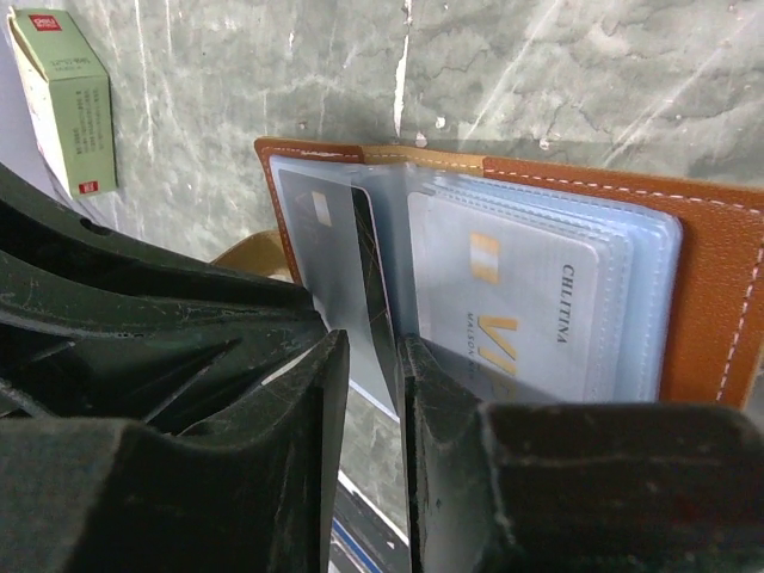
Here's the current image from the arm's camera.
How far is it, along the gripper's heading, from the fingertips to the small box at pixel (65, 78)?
17.3 cm

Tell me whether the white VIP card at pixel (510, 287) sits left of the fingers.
No

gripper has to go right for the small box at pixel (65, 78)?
No

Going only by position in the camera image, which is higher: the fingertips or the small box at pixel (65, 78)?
The small box at pixel (65, 78)

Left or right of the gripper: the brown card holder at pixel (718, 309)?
Right

